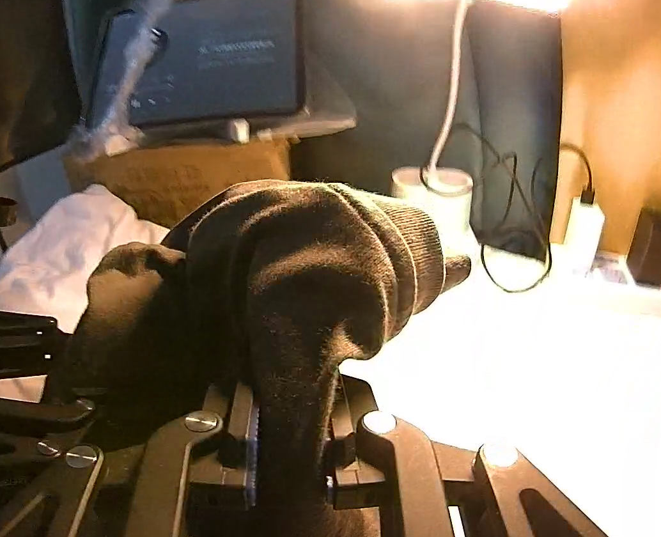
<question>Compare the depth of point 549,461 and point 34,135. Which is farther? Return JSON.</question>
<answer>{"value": "point 34,135"}</answer>
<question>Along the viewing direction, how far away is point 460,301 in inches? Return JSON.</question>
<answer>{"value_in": 13.7}</answer>
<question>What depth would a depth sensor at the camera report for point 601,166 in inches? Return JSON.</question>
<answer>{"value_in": 12.1}</answer>
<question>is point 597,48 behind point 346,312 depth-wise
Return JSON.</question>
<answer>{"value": true}</answer>
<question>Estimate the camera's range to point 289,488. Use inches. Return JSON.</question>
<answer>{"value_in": 3.5}</answer>
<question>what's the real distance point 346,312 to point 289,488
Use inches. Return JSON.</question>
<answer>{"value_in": 1.9}</answer>
